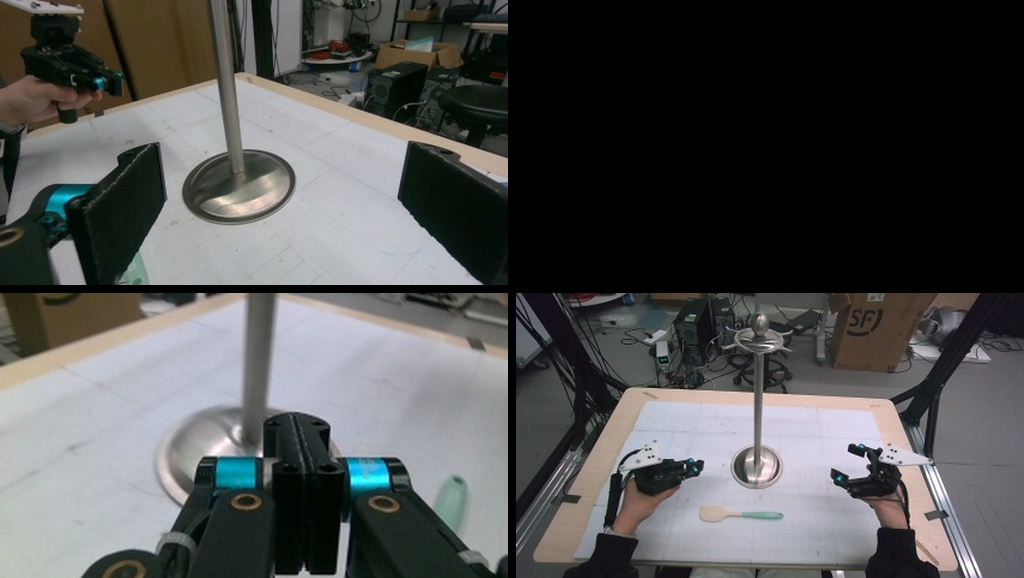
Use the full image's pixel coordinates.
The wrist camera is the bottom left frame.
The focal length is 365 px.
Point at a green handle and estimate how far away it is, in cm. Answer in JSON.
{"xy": [453, 501], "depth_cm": 27.0}
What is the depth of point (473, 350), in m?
0.538
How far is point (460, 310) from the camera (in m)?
3.015
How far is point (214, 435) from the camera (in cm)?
30.6
